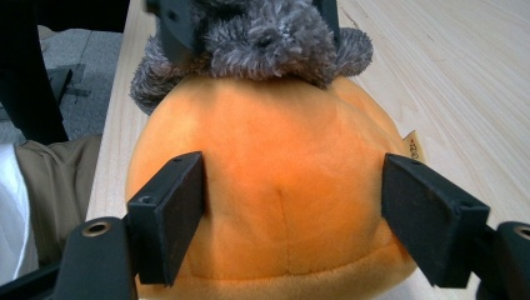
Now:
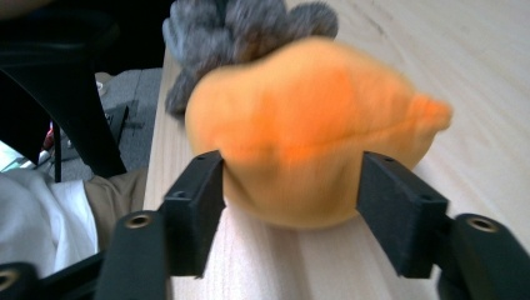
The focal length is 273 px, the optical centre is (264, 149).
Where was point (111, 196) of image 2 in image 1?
[51, 165]
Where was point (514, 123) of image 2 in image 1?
[464, 128]
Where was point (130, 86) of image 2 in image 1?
[76, 48]
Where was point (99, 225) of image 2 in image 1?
[33, 197]
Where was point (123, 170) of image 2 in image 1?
[65, 138]
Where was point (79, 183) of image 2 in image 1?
[8, 148]
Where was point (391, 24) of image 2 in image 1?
[366, 22]
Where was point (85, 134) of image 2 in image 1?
[18, 91]
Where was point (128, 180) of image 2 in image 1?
[72, 148]
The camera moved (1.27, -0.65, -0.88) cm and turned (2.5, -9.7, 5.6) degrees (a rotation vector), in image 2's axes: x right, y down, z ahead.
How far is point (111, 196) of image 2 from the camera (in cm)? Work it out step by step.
Same point in image 1: (51, 165)
Lens distortion: small
Without the rotation = (51, 165) rotated by (-2.5, 9.7, -5.6) degrees = (119, 191)
Disparity in x = 119 - 111 = 8 px, too small to triangulate
Estimated depth ≈ 30.3 cm
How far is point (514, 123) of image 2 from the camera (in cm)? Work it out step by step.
Same point in image 1: (464, 128)
Lens distortion: small
Without the rotation = (464, 128) rotated by (-2.5, 9.7, -5.6) degrees = (542, 113)
Disparity in x = 542 - 514 = 28 px
Pixels from centre = 542 - 264 = 278 px
Depth = (focal length · move right - pixels from centre · move ahead) / disparity = (273 · 1.27 - 278 · (-0.88)) / 28 = (346.71 - (-244.64)) / 28 = 591.35 / 28 = 21.1 cm
